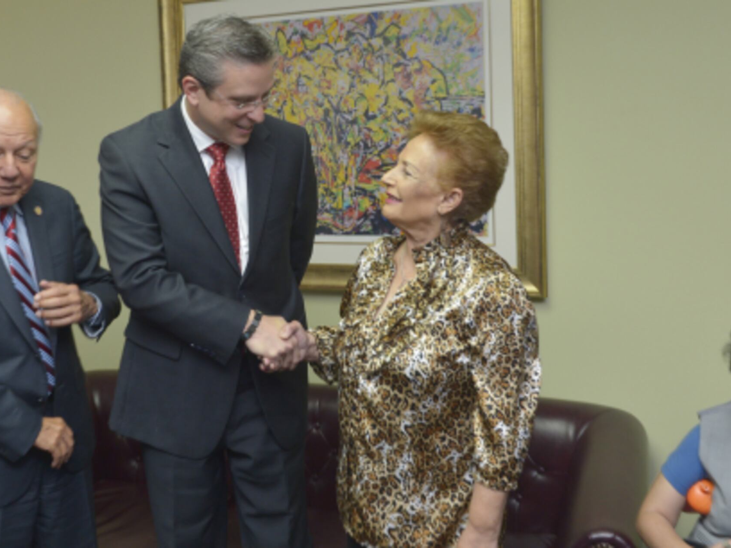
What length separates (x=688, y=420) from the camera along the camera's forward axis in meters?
3.44

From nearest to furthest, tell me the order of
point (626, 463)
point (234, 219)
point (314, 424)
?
point (234, 219) < point (626, 463) < point (314, 424)

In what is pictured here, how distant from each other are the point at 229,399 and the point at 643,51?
2.02 m

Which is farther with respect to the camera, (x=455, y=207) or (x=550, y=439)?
(x=550, y=439)

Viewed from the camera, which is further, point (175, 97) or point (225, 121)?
point (175, 97)

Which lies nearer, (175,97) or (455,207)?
(455,207)

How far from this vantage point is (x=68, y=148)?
4.27 m

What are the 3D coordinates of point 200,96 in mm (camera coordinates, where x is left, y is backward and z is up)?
(438, -2334, 473)

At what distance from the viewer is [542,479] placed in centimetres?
341

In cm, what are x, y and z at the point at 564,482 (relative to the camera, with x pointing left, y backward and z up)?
(-74, -337, -77)

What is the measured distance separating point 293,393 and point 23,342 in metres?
0.76

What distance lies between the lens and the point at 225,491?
8.31 ft

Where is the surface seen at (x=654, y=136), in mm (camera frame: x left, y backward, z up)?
(-1050, -3338, 503)

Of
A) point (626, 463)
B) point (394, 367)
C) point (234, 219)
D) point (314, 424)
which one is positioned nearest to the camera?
point (394, 367)

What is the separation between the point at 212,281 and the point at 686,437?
1329mm

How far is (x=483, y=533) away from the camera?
6.56 feet

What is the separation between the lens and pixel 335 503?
3654 mm

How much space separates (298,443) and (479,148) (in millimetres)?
1015

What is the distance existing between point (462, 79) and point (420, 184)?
61.9 inches

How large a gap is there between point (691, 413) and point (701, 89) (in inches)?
47.0

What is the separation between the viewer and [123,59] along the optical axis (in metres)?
4.12

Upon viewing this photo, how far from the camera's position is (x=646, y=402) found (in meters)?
3.50

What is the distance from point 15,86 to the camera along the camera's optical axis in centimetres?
431
